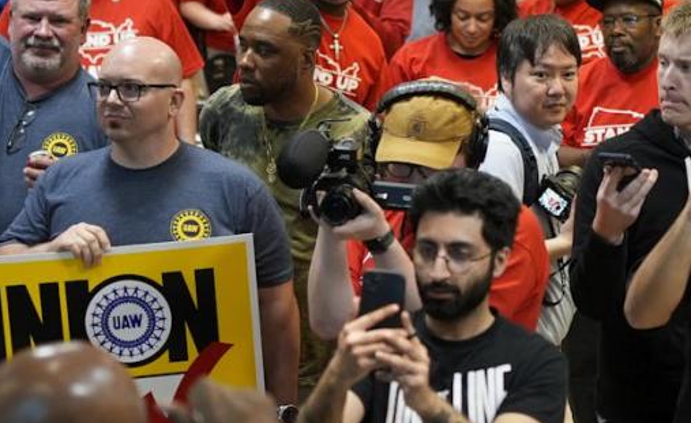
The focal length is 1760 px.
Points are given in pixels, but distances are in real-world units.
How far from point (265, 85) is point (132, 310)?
87 centimetres

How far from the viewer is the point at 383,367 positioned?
127 inches

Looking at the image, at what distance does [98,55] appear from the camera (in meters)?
6.63

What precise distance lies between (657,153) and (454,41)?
6.59ft

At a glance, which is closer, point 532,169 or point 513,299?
point 513,299

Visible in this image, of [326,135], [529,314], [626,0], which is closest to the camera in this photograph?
[529,314]

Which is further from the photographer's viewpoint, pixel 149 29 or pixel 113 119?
pixel 149 29

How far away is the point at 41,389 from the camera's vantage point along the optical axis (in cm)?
248

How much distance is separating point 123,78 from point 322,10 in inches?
90.3

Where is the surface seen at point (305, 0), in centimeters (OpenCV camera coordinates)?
(-12, -62, 522)

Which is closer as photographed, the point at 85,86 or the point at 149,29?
the point at 85,86

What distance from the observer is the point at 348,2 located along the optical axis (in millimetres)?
6715

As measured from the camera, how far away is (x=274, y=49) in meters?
4.97

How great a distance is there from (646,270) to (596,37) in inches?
129

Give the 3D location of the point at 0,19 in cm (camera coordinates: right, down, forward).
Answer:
(-125, -70, 653)

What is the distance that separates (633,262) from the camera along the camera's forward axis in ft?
14.5

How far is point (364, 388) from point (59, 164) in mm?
1489

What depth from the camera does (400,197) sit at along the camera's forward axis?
398 cm

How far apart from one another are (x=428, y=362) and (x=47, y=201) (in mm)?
1633

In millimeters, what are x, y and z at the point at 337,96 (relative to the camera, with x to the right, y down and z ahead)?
(-24, -341, 5230)

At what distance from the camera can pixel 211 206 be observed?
459 cm

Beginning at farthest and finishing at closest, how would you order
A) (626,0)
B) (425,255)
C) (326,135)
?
(626,0)
(326,135)
(425,255)

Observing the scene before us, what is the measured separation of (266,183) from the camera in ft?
16.6
